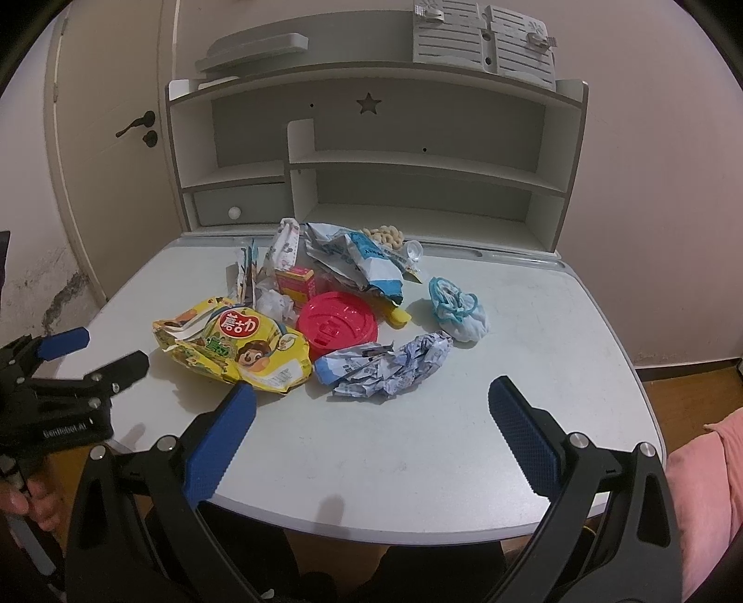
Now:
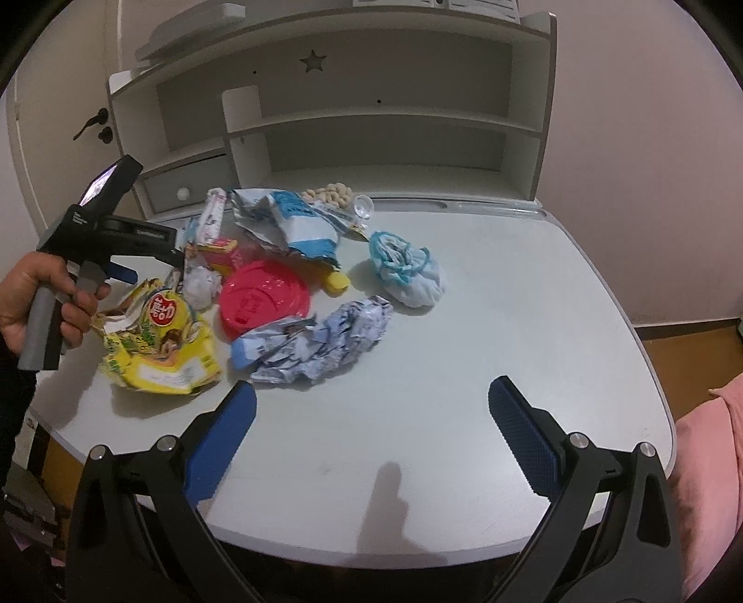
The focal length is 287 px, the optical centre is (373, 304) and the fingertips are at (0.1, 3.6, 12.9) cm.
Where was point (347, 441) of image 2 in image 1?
[418, 445]
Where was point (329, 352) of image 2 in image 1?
[406, 373]
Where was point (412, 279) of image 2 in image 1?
[464, 319]
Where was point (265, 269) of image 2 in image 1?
[340, 299]
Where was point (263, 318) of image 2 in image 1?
[342, 342]
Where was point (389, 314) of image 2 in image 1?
[450, 346]
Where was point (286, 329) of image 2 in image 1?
[365, 353]
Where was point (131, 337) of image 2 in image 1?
[198, 347]
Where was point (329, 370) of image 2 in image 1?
[403, 388]
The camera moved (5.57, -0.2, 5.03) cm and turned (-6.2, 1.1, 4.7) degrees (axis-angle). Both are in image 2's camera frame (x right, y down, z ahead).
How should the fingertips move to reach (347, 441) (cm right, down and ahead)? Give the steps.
In image 1: (418, 445)
Lens distortion: too large to triangulate
Estimated depth ≈ 16.7 cm
Right of the camera ≈ -1.7 cm
Down from the camera ≈ 8.8 cm
From the fingertips = (right, down, depth) − fingertips = (-1.7, 8.8, 16.7) − (0.1, 3.6, 12.9) = (-1.8, 5.2, 3.8) cm
Between the fingers? no
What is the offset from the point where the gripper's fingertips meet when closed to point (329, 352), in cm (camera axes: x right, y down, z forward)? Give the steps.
In image 1: (406, 373)
Lens distortion: small
Without the rotation = (406, 373) rotated by (6.2, -1.1, -4.7) degrees = (404, 338)
Disparity in x = 404 − 329 = 75 px
Pixels from centre = 404 − 373 = 31 px
Depth = (focal length × move right − pixels from centre × move ahead) ÷ disparity = (287 × 5.57 − 31 × 5.03) ÷ 75 = (1598.59 − 155.93) ÷ 75 = 1442.66 ÷ 75 = 19.2 cm
Right of the camera = (x − centre x) × depth ÷ focal length = (329 − 373) × 19.2 ÷ 287 = -2.9 cm
Down from the camera = (y − centre y) × depth ÷ focal length = (352 − 304) × 19.2 ÷ 287 = 3.2 cm
From the fingertips = (right, down, depth) − fingertips = (-2.9, 3.2, 19.2) − (0.1, 3.6, 12.9) = (-3.0, -0.4, 6.3) cm
Between the fingers? no
